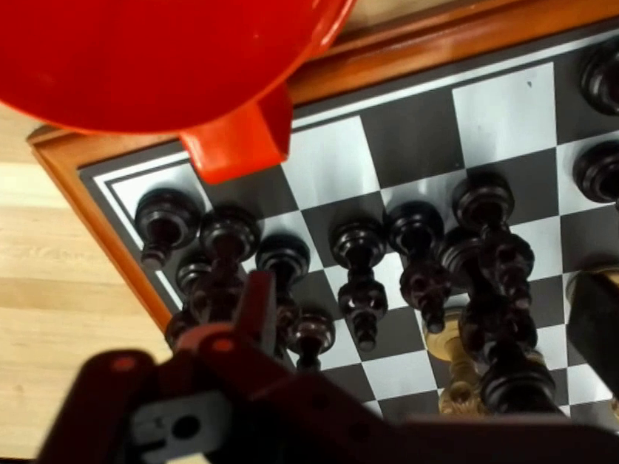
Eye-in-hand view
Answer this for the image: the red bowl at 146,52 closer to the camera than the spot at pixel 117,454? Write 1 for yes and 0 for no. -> 0
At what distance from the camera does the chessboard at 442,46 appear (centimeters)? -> Around 21.1 cm.
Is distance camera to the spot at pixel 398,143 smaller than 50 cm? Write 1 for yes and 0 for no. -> 1
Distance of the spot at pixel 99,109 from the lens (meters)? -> Around 0.171 m.
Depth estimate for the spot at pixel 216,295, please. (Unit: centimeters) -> Around 22.0 cm.
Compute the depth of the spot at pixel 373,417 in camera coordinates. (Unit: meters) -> Around 0.087 m.
